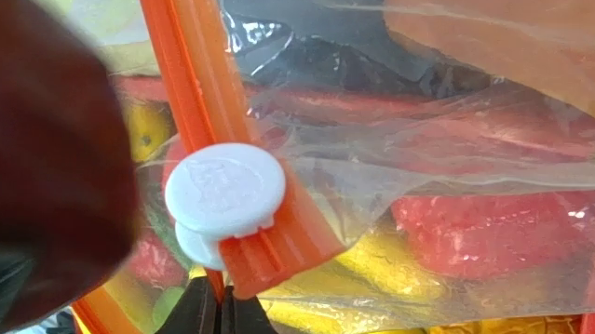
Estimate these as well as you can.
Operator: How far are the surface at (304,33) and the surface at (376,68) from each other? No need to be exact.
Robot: 38 mm.
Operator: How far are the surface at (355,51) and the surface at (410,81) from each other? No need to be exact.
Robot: 29 mm.
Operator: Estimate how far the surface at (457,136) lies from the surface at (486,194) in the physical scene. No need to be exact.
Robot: 29 mm.
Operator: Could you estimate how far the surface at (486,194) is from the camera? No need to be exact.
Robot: 277 mm.
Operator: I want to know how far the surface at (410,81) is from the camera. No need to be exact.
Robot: 283 mm.
